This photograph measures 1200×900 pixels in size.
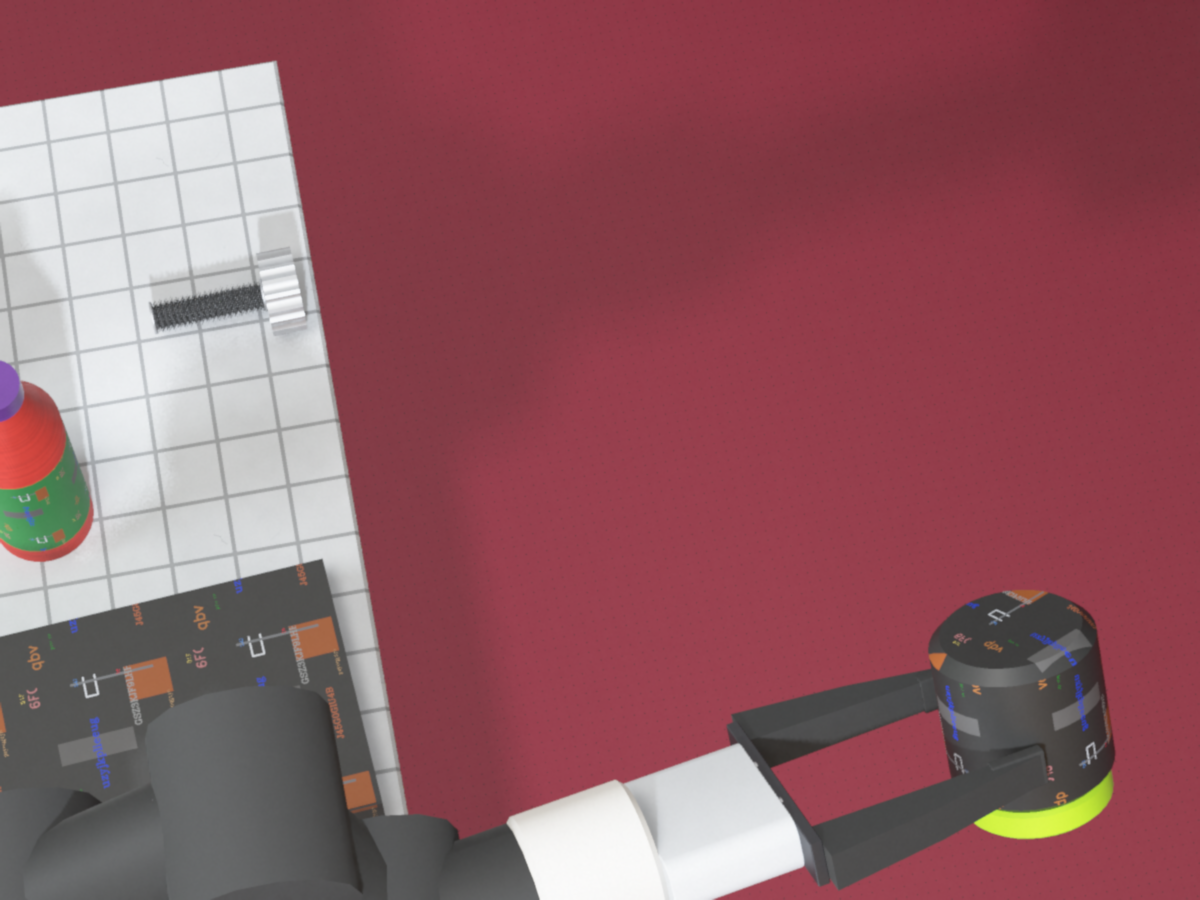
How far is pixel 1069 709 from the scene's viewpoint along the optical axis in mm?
1486

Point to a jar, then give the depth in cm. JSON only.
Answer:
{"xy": [1025, 700], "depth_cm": 147.7}

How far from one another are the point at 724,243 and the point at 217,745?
1.366 meters

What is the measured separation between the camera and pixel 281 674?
68.16 inches

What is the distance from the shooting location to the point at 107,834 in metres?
1.438

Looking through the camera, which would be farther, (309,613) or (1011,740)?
(309,613)

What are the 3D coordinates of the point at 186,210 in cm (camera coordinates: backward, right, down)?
(-187.7, -24.1, -13.9)

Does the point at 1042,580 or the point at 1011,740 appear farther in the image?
the point at 1042,580

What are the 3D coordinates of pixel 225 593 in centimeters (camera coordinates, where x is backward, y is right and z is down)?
(-175.1, -20.3, 7.8)

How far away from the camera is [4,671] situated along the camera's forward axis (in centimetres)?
173.3

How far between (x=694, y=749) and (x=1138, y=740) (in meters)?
0.348

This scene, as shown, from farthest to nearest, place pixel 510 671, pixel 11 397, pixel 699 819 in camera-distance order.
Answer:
pixel 510 671 > pixel 11 397 > pixel 699 819

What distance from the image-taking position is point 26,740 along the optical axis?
1717mm

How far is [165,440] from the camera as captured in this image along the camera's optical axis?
1.815 metres

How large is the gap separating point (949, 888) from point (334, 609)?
87.3 centimetres

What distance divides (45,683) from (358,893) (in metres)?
0.373

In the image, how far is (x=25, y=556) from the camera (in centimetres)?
177.9

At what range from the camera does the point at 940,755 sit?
2520 mm
